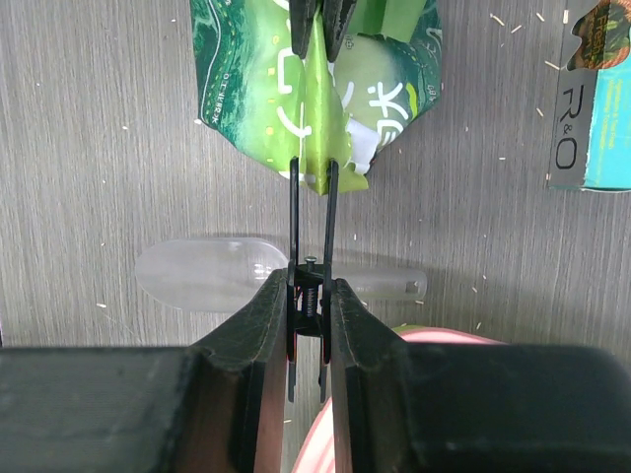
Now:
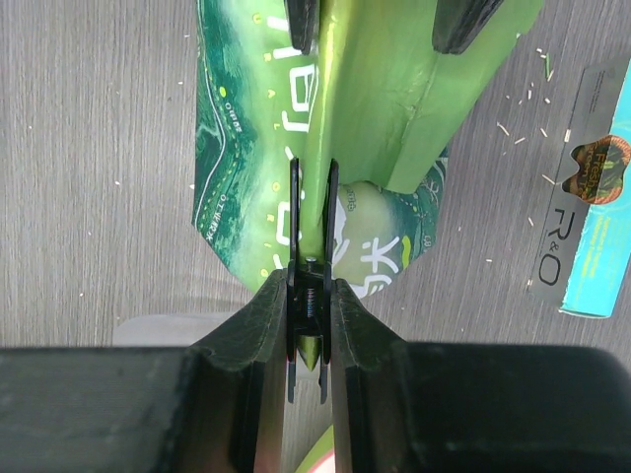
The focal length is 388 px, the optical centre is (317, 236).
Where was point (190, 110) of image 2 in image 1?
[186, 46]
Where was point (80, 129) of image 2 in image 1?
[84, 79]
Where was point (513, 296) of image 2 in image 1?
[532, 193]
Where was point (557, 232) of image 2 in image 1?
[568, 112]
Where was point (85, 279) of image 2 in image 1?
[104, 228]
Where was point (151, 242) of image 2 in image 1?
[163, 183]
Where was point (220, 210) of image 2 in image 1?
[223, 89]
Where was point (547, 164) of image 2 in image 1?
[549, 50]
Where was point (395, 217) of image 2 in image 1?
[395, 62]
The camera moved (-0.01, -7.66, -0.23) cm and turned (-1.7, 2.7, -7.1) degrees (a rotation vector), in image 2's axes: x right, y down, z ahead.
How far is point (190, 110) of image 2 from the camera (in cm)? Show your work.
Match in image 1: (186, 46)
Lens distortion: small
Without the rotation = (186, 46) rotated by (1.7, -2.7, 7.1) degrees = (189, 12)
Disparity in y = 12 - 110 = -98 px
Pixels from centre = 12 - 236 = -224 px
Depth = (focal length * move down - pixels from centre * move ahead) / disparity = (388 * (-7.66) - (-224) * (-0.23)) / (-98) = (-2972.08 - 51.52) / (-98) = -3023.6 / (-98) = 30.9 cm
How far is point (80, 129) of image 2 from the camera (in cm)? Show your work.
Match in image 1: (84, 79)
Lens distortion: small
Without the rotation = (84, 79) rotated by (1.7, -2.7, 7.1) degrees = (78, 30)
Disparity in y = 30 - 129 = -99 px
Pixels from centre = 30 - 236 = -206 px
Depth = (focal length * move down - pixels from centre * move ahead) / disparity = (388 * (-7.66) - (-206) * (-0.23)) / (-99) = (-2972.08 - 47.38) / (-99) = -3019.46 / (-99) = 30.5 cm
